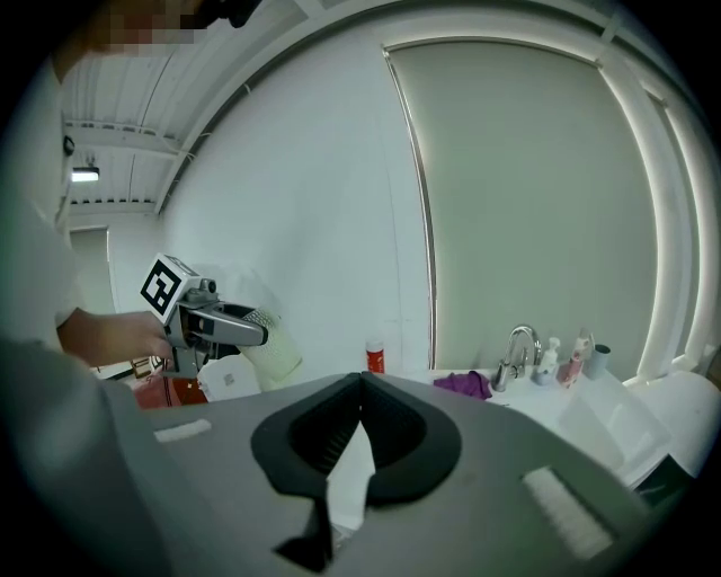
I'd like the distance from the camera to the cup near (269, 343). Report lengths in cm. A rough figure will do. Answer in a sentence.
The range from the camera to the cup near (269, 343) is 19 cm.
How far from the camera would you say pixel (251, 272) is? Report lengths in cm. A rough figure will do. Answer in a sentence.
From the viewpoint of this photo, pixel (251, 272) is 89 cm away.
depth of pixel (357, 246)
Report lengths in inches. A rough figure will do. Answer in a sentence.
Pixel (357, 246) lies at roughly 25 in from the camera.
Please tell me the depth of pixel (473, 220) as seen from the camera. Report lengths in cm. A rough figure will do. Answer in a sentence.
Along the camera's viewing axis, pixel (473, 220) is 60 cm out.
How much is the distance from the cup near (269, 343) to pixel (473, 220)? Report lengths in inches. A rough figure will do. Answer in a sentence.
As the crow flies, the cup near (269, 343) to pixel (473, 220) is 31 in.
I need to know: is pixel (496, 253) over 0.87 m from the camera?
No
